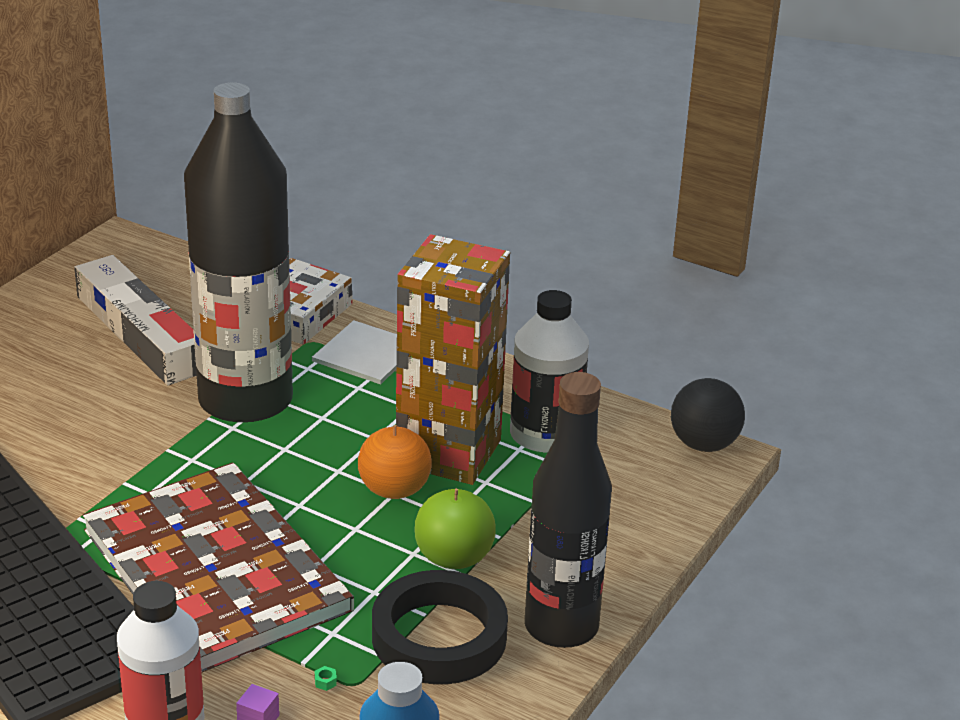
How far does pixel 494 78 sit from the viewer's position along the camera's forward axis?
4326 millimetres

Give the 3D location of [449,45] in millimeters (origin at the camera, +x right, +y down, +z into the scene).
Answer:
(-75, -774, 4476)

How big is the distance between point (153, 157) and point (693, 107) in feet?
3.966

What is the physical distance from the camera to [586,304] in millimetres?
3490

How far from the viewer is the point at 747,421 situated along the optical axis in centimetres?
318.4

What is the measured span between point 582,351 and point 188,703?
484 mm

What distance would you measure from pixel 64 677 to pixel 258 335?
381 mm

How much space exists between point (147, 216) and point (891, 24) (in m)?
1.956

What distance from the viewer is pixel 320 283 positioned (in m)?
1.811

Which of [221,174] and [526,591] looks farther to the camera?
[221,174]

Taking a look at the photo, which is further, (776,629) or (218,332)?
(776,629)

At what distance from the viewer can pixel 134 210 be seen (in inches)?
147.06

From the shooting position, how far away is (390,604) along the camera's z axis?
4.671ft

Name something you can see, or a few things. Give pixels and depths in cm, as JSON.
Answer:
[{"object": "book", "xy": [221, 561], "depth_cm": 147.2}]

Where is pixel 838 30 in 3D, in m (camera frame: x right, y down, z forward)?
(0.898, -0.825, 4.556)

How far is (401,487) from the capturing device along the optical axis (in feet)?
5.069

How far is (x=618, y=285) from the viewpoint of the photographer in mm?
3552

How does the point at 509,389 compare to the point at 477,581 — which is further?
the point at 509,389
